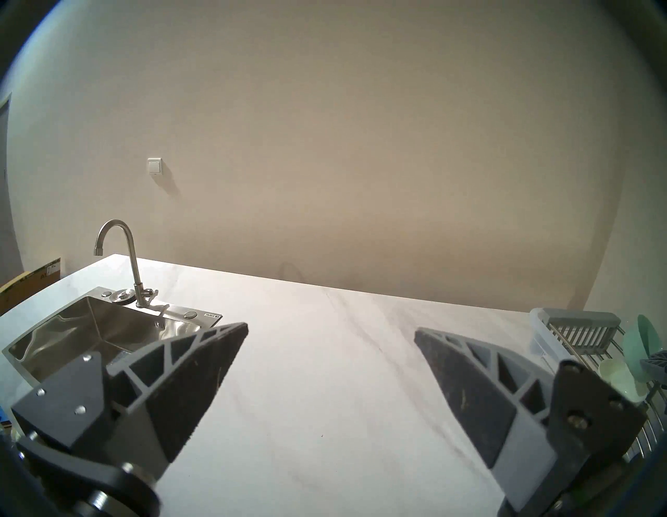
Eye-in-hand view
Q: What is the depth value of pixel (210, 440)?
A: Roughly 39.2 centimetres
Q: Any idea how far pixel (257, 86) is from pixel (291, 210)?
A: Roughly 52.8 centimetres
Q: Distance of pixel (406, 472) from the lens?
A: Roughly 36.7 centimetres
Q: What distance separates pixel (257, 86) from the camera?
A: Roughly 95.8 centimetres
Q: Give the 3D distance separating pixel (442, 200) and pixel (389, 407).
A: Roughly 84.8 centimetres
